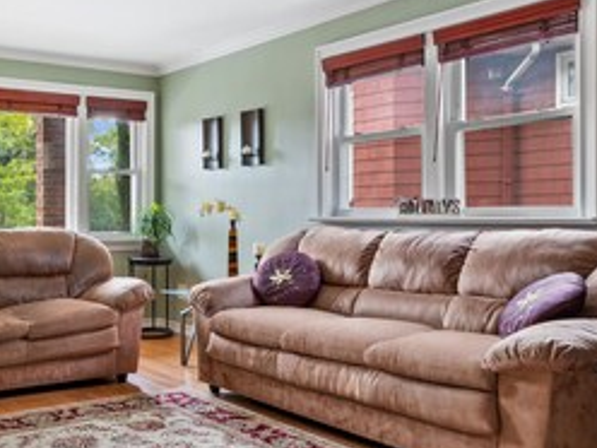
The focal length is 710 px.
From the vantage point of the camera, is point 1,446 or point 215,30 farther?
point 215,30

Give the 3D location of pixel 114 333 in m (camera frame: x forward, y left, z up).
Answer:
(4.36, 1.17, -0.69)

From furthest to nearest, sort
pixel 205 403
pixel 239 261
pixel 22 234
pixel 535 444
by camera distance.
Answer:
pixel 239 261, pixel 22 234, pixel 205 403, pixel 535 444

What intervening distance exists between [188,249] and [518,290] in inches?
129

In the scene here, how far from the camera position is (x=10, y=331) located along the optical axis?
3.89m

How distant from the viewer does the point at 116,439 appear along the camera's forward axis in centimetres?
330

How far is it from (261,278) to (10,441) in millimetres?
1845

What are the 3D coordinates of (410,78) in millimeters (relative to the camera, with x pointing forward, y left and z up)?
(4661, -648, 910)

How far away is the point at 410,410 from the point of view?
321cm

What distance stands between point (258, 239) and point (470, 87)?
1.98 metres

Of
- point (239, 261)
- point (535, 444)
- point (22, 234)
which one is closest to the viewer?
point (535, 444)

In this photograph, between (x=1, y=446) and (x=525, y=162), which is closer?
(x=1, y=446)

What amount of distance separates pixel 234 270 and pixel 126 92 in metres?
2.05

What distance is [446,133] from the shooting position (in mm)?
4457

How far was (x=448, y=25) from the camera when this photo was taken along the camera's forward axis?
4.36 m

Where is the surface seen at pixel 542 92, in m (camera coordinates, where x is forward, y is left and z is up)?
(4.10, -1.23, 0.70)

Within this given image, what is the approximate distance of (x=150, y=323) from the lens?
21.4 ft

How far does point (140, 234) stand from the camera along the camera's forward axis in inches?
253

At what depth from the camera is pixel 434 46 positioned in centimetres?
445

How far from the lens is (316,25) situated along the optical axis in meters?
5.16

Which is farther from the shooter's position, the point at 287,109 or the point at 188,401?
the point at 287,109

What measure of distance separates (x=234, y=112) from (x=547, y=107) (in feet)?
8.26

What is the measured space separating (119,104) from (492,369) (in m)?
4.45
